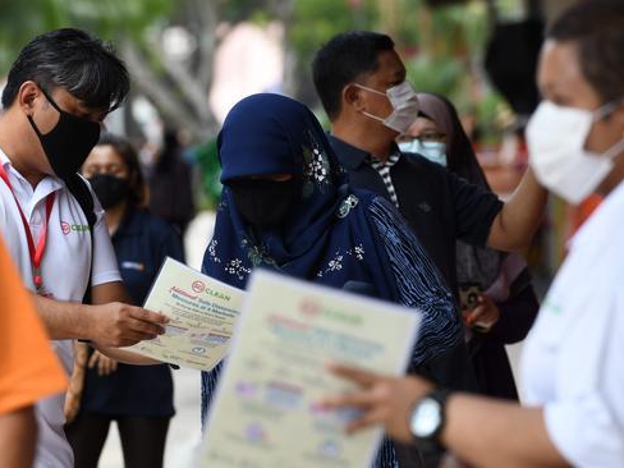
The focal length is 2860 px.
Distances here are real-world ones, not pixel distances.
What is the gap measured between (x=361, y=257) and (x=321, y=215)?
150mm

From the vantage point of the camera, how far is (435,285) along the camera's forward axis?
24.5 feet

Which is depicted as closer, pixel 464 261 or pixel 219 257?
pixel 219 257

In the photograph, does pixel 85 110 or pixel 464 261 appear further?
pixel 464 261

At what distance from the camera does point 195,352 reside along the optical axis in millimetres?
7353

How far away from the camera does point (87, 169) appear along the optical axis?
12.6 meters

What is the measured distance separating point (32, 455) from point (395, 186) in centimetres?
429

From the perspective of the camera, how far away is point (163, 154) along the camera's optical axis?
25.6 m

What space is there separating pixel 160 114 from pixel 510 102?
4293 cm

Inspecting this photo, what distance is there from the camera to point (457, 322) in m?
7.54

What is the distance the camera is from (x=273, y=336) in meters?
4.57

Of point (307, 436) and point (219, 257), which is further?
point (219, 257)

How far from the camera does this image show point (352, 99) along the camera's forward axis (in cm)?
899

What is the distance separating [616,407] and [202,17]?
63588 millimetres

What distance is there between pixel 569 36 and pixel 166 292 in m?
2.68

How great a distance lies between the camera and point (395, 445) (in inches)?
302

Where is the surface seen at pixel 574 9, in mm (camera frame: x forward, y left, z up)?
(4701, -433, 370)

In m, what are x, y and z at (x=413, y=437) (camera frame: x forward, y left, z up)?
(4.61, -0.16, -0.33)

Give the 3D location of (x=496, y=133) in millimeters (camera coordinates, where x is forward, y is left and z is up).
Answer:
(58415, -3781, 2054)

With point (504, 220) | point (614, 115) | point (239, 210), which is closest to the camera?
point (614, 115)

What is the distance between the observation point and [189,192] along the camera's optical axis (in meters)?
24.0

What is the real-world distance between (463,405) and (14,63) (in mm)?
3268

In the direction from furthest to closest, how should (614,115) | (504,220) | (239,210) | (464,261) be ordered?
1. (464,261)
2. (504,220)
3. (239,210)
4. (614,115)
